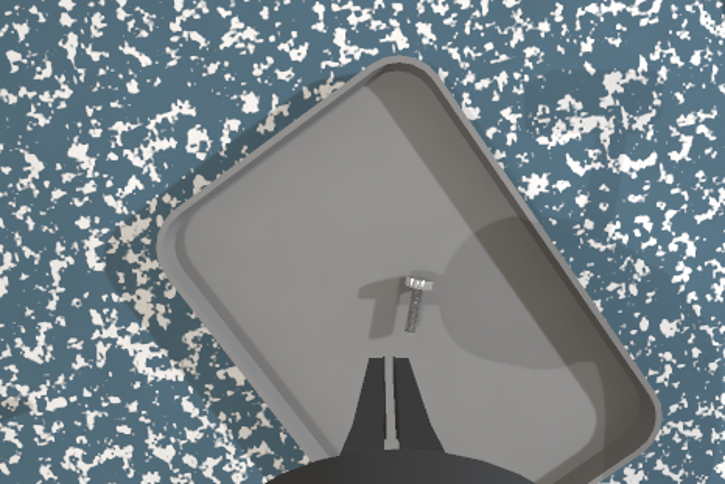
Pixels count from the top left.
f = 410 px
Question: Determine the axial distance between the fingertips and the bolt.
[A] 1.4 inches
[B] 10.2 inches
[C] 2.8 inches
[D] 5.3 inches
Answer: C

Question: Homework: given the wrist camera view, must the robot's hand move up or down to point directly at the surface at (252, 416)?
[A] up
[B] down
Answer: B

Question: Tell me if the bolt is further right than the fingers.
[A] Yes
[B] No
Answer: A

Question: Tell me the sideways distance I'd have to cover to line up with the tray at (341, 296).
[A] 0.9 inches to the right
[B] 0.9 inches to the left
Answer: B

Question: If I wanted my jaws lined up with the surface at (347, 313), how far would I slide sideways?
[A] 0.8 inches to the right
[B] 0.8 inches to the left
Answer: B

